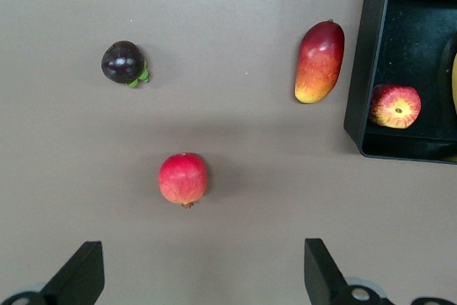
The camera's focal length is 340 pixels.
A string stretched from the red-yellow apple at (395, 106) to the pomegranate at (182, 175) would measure 323 mm.
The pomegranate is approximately 72 mm in width.
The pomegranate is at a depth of 506 mm.
